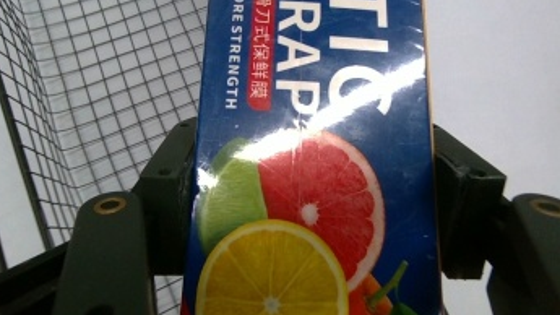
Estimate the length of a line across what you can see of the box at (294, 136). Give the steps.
Actual size ~ 5.3 cm
Edges: (198, 136), (430, 136)
Size in pixels = 430 - 198 = 232 px
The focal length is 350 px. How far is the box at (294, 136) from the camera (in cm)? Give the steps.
Distance from the camera = focal length * actual size / size in pixels = 350 * 5.3 / 232 = 8.0 cm
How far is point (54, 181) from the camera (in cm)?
23.4
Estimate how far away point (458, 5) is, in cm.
29.2
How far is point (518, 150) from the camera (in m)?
0.27
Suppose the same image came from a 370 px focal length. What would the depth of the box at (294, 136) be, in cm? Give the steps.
Distance from the camera = focal length * actual size / size in pixels = 370 * 5.3 / 232 = 8.5 cm
